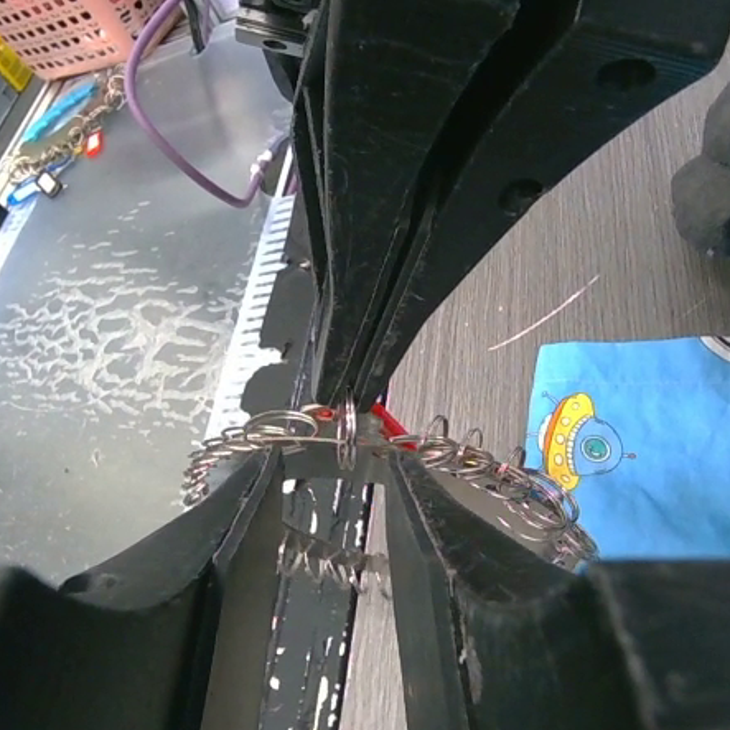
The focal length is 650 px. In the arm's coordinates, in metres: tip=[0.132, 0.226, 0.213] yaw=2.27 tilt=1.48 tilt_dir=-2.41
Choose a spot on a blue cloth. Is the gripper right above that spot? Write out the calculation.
Blue cloth: at (692, 449)
Where the gripper would land: (490, 651)
Offset right in the picture ≈ 0.111 m
Offset up in the picture ≈ 0.083 m
Picture right, in the arm's axes = (cos(yaw), sin(yaw)) = (cos(2.27), sin(2.27)) = (-0.644, 0.765)
Picture up, in the arm's axes = (-sin(yaw), cos(yaw)) = (-0.765, -0.644)
Move = offset right × picture right + offset up × picture up = 0.111 × (-0.644, 0.765) + 0.083 × (-0.765, -0.644) = (-0.135, 0.031) m
New position = tip + move = (0.132, 0.226) + (-0.135, 0.031) = (-0.003, 0.257) m
Distance to move = √((-0.135)² + 0.031²) = 0.139 m
Lined up (within 0.02 m)? 0.139 ≥ 0.02, so no
